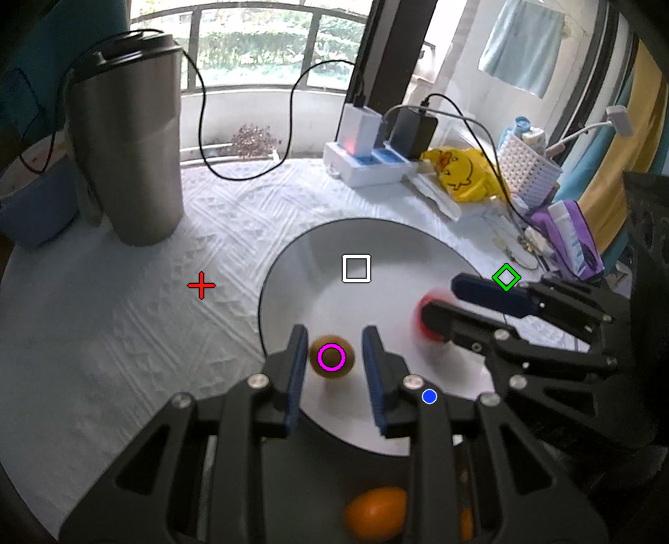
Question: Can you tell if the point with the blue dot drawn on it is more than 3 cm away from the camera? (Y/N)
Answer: Y

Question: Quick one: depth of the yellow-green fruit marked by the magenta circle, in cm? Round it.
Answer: 12

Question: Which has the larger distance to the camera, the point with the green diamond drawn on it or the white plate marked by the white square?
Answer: point with the green diamond drawn on it

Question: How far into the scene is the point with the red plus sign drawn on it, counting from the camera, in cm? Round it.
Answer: 17

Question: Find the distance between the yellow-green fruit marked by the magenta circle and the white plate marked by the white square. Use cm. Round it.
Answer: 9

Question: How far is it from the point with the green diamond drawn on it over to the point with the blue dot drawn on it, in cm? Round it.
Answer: 25

